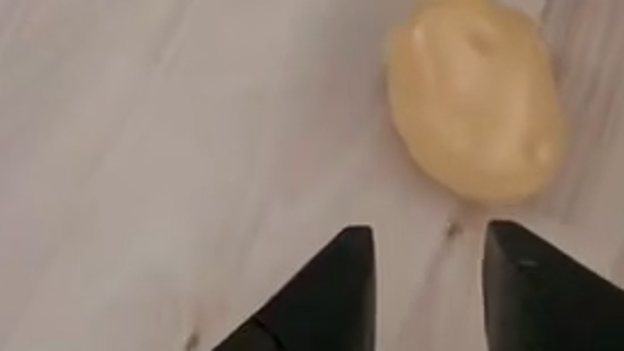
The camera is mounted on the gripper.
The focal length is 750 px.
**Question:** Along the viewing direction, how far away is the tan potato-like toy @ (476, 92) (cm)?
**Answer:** 17.8 cm

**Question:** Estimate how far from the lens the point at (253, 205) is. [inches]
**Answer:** 8.1 in

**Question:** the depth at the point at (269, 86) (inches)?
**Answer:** 8.3 in

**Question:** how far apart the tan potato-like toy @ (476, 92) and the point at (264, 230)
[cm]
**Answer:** 6.9 cm

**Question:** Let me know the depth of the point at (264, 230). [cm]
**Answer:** 20.5 cm

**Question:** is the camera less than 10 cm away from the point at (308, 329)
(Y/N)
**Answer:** Y

